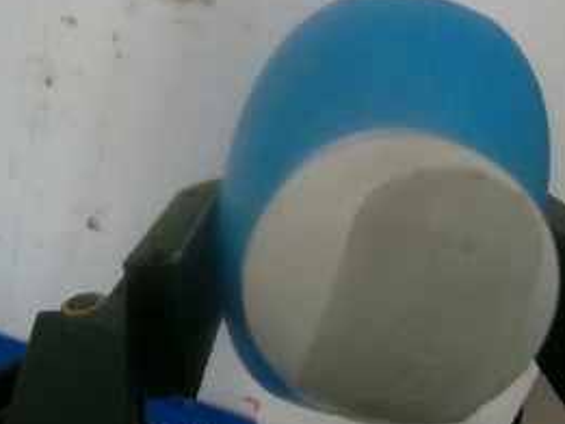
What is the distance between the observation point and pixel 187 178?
0.24 metres

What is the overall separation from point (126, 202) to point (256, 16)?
0.12 metres

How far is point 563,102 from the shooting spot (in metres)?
0.21

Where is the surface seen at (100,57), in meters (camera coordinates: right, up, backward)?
(-0.089, 0.076, -0.233)

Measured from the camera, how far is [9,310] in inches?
11.01

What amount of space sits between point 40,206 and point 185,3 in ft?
0.43

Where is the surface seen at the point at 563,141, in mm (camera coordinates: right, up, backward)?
(136, 34, -217)

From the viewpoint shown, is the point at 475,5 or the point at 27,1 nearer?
the point at 475,5

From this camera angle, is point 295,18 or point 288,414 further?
point 288,414

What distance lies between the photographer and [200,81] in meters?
0.23

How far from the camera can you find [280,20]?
0.22 m

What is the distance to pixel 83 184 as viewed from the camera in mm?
253

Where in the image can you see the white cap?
(399, 295)

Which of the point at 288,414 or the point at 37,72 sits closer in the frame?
the point at 37,72

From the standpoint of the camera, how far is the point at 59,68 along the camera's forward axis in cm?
23.7

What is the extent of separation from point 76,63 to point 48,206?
7.8 cm

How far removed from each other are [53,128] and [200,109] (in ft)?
0.26

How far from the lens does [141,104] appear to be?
237 millimetres
